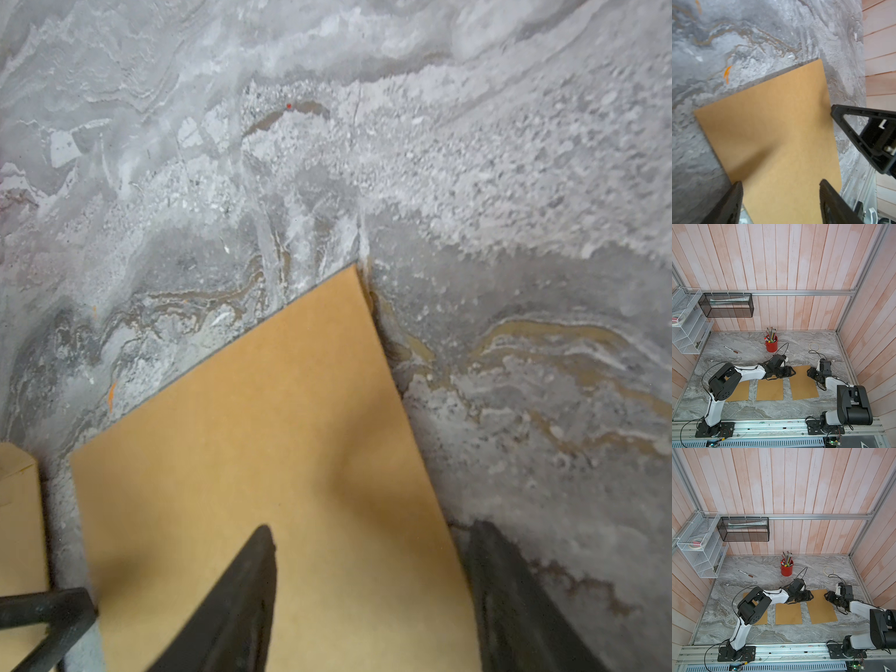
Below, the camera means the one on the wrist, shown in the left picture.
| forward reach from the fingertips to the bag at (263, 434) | 1.5 in |
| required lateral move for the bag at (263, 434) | left |
